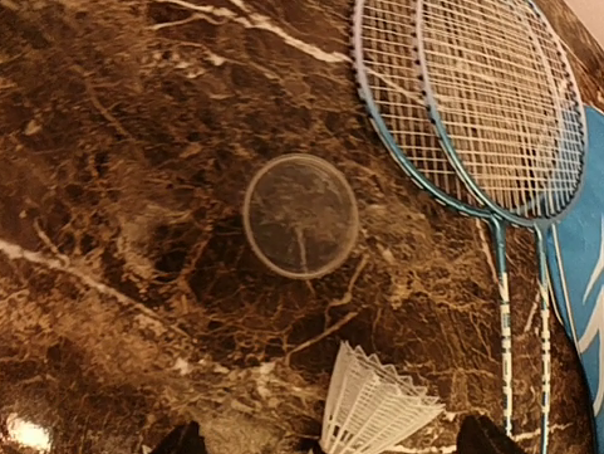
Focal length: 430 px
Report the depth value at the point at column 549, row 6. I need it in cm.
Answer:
38.9 centimetres
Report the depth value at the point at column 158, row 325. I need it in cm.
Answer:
19.7 centimetres
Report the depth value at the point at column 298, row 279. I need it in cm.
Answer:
22.9 centimetres
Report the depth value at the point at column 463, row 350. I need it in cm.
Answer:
27.2 centimetres
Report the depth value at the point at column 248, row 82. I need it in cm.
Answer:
23.1 centimetres
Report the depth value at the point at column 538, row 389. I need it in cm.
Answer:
30.2 centimetres
